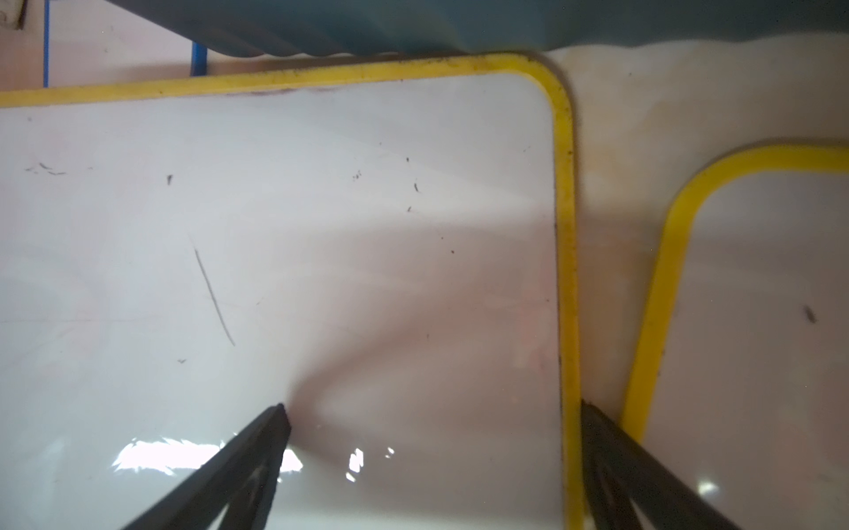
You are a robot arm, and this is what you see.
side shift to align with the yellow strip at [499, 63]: Right: 0.9 inches.
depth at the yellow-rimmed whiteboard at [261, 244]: 3.8 inches.
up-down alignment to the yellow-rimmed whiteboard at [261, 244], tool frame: Up: 1.9 inches.
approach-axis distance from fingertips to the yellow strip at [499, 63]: 1.6 inches.
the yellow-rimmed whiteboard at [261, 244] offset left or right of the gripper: Left: 2.1 inches.
